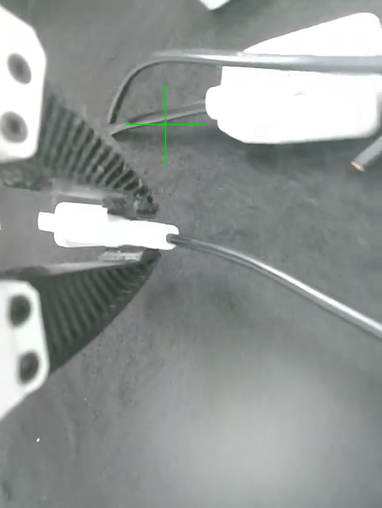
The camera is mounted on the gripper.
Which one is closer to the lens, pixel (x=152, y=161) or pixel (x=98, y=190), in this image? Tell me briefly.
In the depth comparison of pixel (x=152, y=161) and pixel (x=98, y=190), the closer one is pixel (x=98, y=190).
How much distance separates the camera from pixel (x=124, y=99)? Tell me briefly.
The depth of pixel (x=124, y=99) is 19.5 centimeters.
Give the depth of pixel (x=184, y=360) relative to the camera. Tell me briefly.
From where the picture was taken, pixel (x=184, y=360) is about 15.4 centimeters away.
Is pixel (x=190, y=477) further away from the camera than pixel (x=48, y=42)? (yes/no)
no
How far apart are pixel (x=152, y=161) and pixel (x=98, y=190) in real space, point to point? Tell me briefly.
The vector from pixel (x=152, y=161) to pixel (x=98, y=190) has a length of 8.2 centimeters.
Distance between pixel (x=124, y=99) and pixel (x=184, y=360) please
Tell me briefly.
The distance of pixel (x=124, y=99) from pixel (x=184, y=360) is about 13.9 centimeters.
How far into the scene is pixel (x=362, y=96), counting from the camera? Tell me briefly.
Pixel (x=362, y=96) lies at roughly 10.6 centimeters from the camera.
